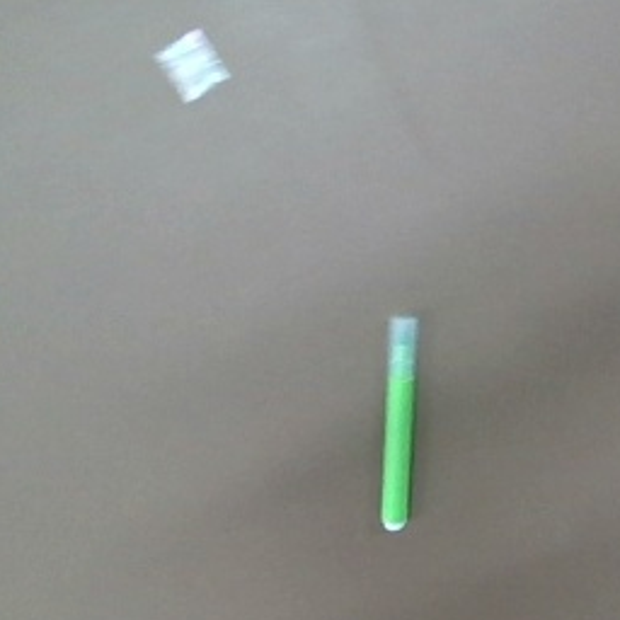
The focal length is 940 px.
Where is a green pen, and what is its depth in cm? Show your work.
Position in the image: (403, 328)
Endpoints: (394, 531), (404, 316)
Size in the image = √((404 − 394)² + (531 − 316)²) = 215 px
Real size ≈ 13.2 cm
Distance from the camera = focal length × real size ÷ size in the image = 940 × 13.2 ÷ 215 = 57.7 cm
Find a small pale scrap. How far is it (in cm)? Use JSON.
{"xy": [192, 66], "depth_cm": 49.8}
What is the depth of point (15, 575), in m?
0.579
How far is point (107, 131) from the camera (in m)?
0.506
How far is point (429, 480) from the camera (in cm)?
57.6
